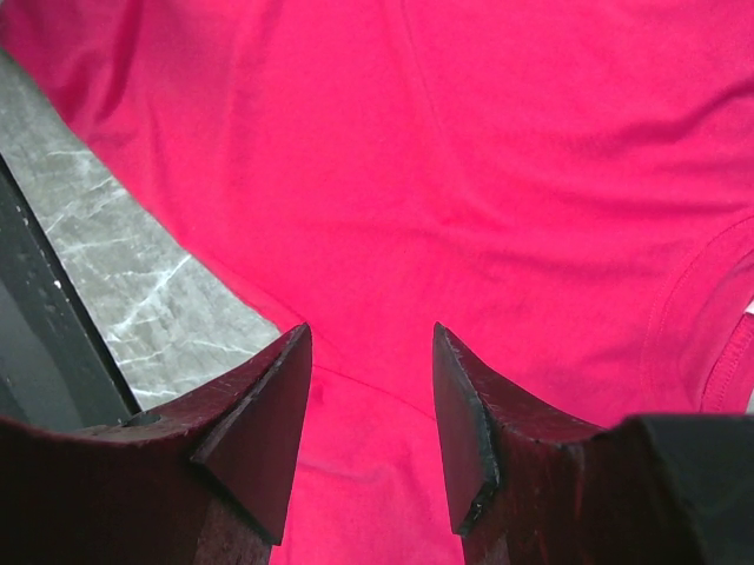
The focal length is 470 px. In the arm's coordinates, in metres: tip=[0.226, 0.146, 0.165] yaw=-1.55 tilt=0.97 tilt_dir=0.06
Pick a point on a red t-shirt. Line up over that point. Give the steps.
Red t-shirt: at (516, 173)
Going straight down, the gripper lands at: (396, 331)
Error right in the picture ≈ 0.079 m
Error up in the picture ≈ 0.101 m
Picture right, in the arm's axes = (cos(yaw), sin(yaw)) = (cos(-1.55), sin(-1.55)) = (0.021, -1.000)
Picture up, in the arm's axes = (-sin(yaw), cos(yaw)) = (1.000, 0.021)
Move = error right × picture right + error up × picture up = 0.079 × (0.021, -1.000) + 0.101 × (1.000, 0.021) = (0.103, -0.077) m
New position = tip + move = (0.226, 0.146) + (0.103, -0.077) = (0.329, 0.069) m
Distance to move = √(0.103² + (-0.077)²) = 0.129 m
Lined up before moving (within 0.02 m)? 0.129 ≥ 0.02, so no
